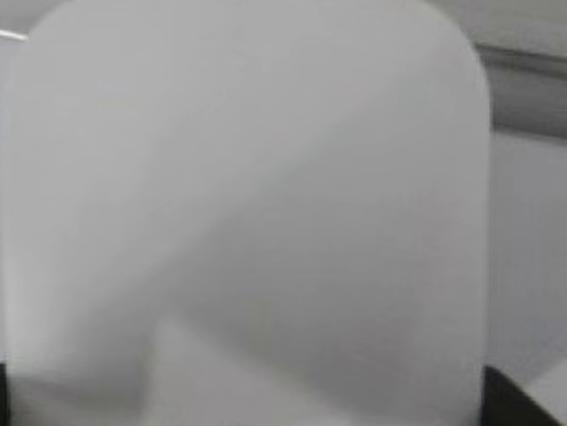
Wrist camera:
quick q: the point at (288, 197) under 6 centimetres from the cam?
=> Nope
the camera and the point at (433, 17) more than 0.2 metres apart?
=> Nope
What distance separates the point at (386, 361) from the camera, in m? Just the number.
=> 0.103
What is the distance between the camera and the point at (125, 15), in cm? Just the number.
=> 9.9
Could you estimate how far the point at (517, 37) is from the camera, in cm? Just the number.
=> 11.6
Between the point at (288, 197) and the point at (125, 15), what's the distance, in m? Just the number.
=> 0.029
